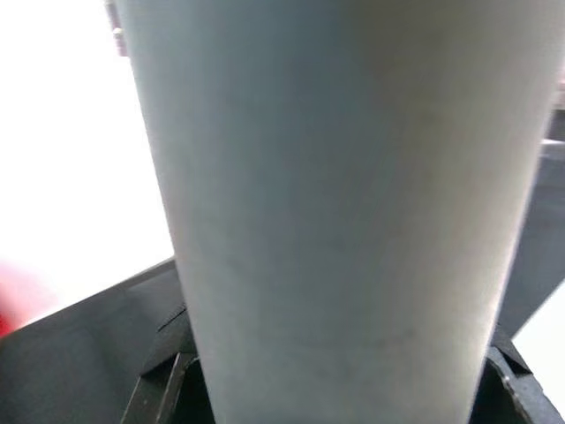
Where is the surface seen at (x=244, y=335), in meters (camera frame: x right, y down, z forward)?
(-0.006, 0.019, 0.052)

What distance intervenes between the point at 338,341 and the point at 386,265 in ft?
0.04

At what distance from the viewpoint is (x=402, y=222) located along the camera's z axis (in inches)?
1.59

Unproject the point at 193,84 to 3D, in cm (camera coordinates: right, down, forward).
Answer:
(-1.0, -1.3, 3.9)

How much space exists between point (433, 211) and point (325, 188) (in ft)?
0.04

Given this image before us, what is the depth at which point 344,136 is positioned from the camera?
0.04 meters

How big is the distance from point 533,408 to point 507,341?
12 mm

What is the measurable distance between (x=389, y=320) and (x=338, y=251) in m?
0.01

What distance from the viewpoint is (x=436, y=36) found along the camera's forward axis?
0.111 feet

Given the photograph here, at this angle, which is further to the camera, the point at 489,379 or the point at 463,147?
the point at 489,379

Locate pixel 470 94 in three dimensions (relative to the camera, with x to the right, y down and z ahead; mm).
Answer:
(19, -12, 36)

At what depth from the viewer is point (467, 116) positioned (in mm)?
37

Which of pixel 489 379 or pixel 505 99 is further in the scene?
pixel 489 379

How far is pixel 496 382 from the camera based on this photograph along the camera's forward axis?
6.2 centimetres

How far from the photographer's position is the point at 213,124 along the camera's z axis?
40 mm

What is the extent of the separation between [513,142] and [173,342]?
6.3cm

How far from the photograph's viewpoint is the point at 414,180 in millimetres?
39

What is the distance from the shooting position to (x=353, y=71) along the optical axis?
0.04 meters

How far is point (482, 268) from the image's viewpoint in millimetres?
47

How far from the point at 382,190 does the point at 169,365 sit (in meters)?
0.05
